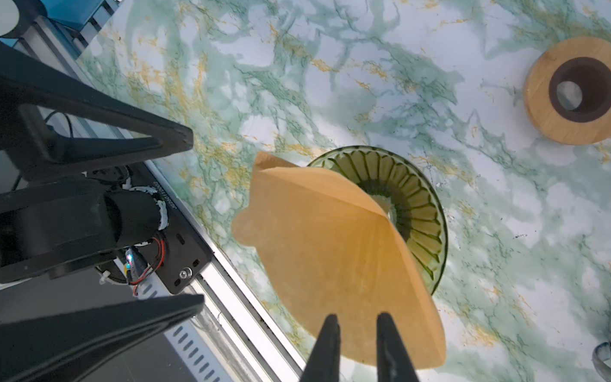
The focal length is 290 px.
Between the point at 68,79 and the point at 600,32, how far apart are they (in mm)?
434

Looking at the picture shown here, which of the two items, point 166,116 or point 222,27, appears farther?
point 166,116

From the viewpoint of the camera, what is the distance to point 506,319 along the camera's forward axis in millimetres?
293

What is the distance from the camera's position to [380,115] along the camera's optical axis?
32.2 cm

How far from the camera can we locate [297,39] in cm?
35.0

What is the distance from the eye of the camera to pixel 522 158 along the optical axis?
0.275 m

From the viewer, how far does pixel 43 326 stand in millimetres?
103

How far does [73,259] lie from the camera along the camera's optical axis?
29.9 cm

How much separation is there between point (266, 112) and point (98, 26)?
31.0cm

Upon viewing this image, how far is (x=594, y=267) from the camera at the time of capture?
0.260 metres

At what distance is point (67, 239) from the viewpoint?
29.7 centimetres

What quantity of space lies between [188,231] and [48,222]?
0.444ft

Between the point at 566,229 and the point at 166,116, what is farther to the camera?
the point at 166,116

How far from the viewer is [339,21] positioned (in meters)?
0.331

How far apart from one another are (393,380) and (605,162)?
0.350 m

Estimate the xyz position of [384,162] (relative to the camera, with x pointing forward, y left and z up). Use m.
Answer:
(0.162, -0.047, 0.016)

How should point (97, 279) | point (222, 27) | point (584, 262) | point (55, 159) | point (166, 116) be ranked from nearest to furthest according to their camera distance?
1. point (55, 159)
2. point (584, 262)
3. point (222, 27)
4. point (166, 116)
5. point (97, 279)

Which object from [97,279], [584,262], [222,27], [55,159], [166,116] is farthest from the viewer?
[97,279]

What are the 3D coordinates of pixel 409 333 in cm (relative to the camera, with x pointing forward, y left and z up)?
(13.5, -5.0, -6.3)

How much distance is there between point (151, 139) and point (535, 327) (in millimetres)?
384

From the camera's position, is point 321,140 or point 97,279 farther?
point 97,279

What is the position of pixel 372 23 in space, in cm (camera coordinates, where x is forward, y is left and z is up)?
(31.8, -8.0, 18.7)

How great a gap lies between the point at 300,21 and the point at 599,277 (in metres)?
0.431
